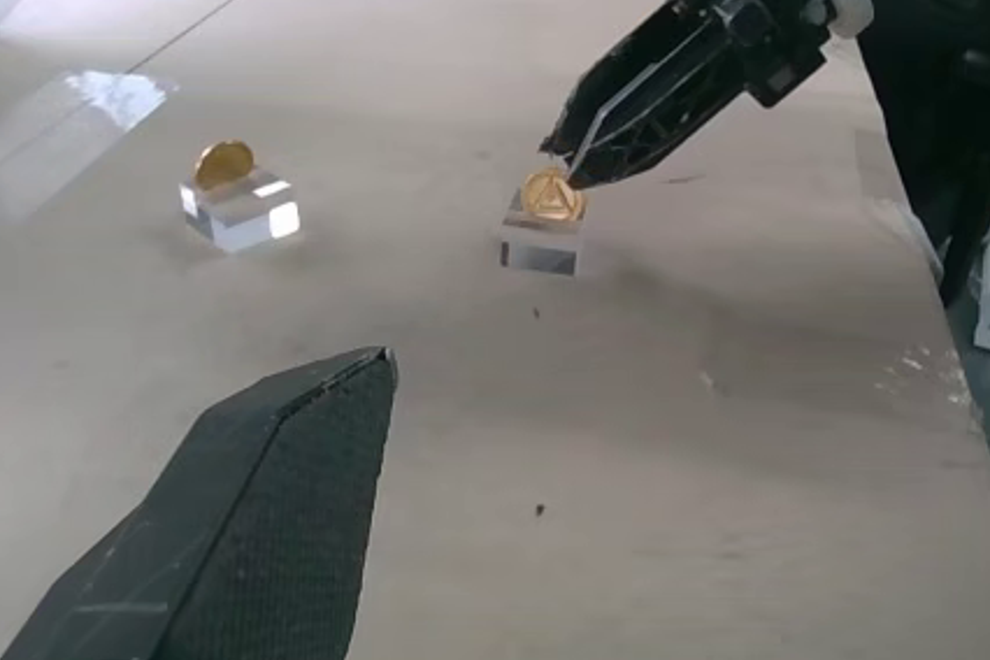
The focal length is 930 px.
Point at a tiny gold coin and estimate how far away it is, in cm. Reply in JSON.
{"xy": [547, 194], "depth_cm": 34.0}
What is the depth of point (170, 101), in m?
0.429
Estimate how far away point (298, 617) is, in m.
0.075
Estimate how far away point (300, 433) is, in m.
0.078
